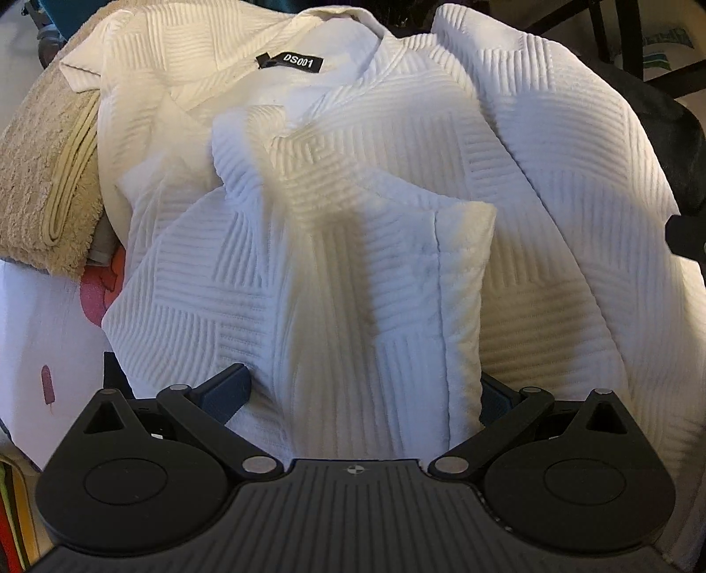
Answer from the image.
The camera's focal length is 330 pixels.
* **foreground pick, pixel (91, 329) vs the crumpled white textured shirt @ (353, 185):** The crumpled white textured shirt @ (353, 185).
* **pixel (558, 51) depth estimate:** 0.14 m.
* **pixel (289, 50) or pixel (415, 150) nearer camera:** Pixel (415, 150).
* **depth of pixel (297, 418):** 0.13 m.
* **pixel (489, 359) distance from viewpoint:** 0.13 m.
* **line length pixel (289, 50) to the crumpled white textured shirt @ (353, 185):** 0.20 m.
